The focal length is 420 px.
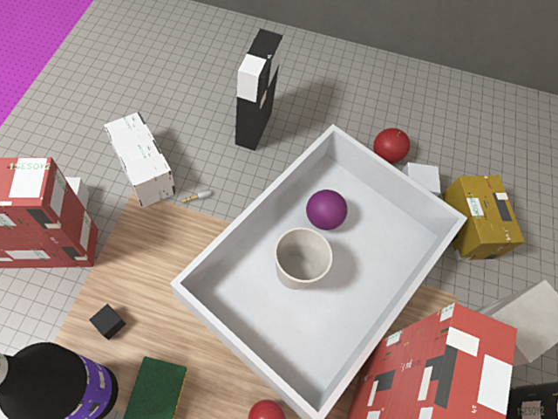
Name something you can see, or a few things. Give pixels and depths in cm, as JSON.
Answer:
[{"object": "box", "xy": [141, 159], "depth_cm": 65.0}, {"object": "bottle", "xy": [40, 382], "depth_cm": 36.0}, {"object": "ball", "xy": [326, 209], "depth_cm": 66.1}]

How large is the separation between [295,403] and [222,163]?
1.355ft

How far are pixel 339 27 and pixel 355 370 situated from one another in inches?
27.38

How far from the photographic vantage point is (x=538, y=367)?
658 millimetres

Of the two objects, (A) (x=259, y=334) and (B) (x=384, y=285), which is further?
(B) (x=384, y=285)

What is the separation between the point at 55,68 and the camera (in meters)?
0.81

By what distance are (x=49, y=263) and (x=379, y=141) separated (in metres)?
0.58

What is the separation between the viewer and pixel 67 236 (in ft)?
1.75

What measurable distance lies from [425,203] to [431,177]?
57 millimetres

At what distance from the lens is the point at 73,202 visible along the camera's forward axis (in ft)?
1.82

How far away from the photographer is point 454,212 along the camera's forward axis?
67.5 centimetres

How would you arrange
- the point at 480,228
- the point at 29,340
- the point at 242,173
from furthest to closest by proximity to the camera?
the point at 242,173, the point at 480,228, the point at 29,340

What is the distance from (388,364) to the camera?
0.51 metres

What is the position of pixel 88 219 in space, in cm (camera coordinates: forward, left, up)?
(61.7, 28.9, -1.5)

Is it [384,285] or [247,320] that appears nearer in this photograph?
[247,320]

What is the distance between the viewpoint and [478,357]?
38.2 centimetres

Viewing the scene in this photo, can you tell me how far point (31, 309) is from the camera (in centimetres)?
60.0

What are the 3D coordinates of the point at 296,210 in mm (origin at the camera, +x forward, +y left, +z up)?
(724, -28, -2)
